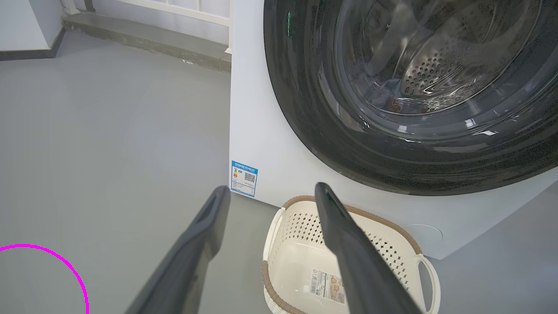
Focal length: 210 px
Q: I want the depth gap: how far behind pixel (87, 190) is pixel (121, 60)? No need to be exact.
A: 22 inches
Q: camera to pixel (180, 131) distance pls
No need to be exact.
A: 29 inches
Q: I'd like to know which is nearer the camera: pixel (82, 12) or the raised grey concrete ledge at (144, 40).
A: The raised grey concrete ledge at (144, 40)
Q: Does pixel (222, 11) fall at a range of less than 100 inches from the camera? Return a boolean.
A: True
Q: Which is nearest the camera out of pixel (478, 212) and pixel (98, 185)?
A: Pixel (478, 212)
